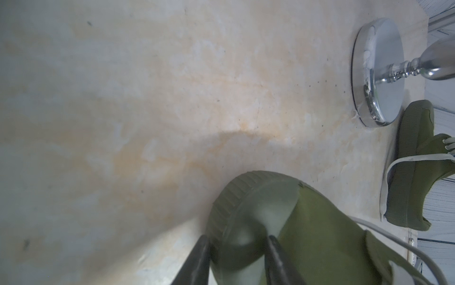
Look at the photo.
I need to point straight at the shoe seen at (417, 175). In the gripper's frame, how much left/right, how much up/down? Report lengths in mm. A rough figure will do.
Right 333 millimetres, down 79 millimetres
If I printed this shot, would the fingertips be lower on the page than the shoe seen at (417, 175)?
Yes
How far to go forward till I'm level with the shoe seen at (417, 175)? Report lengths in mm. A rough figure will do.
About 170 millimetres
